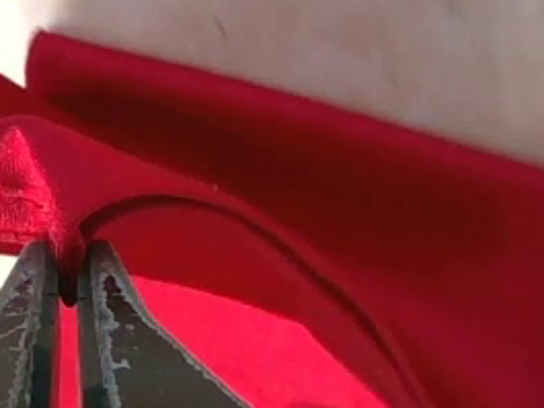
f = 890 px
Prompt: I need to know which is nearer the camera, the point at [146, 48] or the point at [440, 64].
Response: the point at [440, 64]

Prompt: Tell me: the point at [352, 218] or the point at [109, 238], which is nearer the camera?
Response: the point at [109, 238]

Prompt: How far does the point at [516, 234] lie from the point of view of this shot?
Response: 0.256m

Prompt: Find the distance between the point at [107, 339] and the camera.
Response: 0.099m

Prompt: I need to know if the point at [70, 185] is closer than 0.081m to the camera.
Response: no

